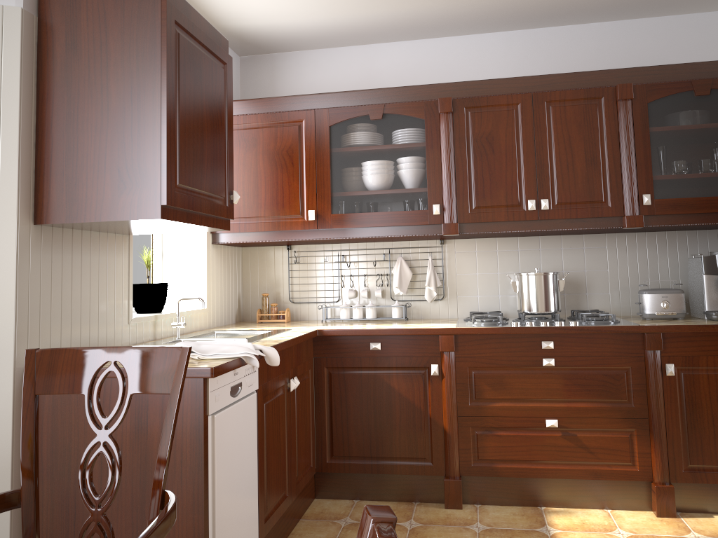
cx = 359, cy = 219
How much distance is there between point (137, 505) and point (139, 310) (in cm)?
116

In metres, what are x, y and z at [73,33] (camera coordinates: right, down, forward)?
(-0.92, -0.60, 2.00)

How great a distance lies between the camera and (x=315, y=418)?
2994 mm

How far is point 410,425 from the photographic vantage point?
291cm

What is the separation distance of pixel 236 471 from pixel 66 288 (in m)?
0.84

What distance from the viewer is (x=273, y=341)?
248cm

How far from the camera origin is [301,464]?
274 cm

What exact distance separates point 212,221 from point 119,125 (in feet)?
1.61

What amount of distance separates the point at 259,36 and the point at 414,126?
3.61 ft

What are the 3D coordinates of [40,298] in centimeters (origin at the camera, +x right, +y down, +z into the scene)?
(-102, 25, 199)

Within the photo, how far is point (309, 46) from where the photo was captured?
12.2 feet

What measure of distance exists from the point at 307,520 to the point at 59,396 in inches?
52.6

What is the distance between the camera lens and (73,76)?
78.4 inches

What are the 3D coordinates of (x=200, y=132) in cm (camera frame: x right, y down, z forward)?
(-55, -30, 216)

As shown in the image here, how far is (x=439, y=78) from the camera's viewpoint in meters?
3.62

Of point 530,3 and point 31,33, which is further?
point 530,3

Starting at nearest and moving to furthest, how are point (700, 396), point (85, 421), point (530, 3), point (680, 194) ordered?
point (85, 421) < point (700, 396) < point (680, 194) < point (530, 3)

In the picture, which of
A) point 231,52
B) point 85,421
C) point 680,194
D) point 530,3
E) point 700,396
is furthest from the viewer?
point 231,52

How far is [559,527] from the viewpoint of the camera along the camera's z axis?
101 inches

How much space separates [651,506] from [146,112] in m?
2.63

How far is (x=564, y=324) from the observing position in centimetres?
286

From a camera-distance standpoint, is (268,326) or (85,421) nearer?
(85,421)

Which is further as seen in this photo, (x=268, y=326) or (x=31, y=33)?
(x=268, y=326)
